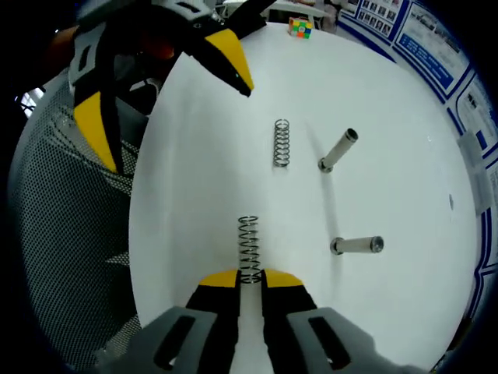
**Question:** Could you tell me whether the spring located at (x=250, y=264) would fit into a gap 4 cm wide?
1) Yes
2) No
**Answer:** 1

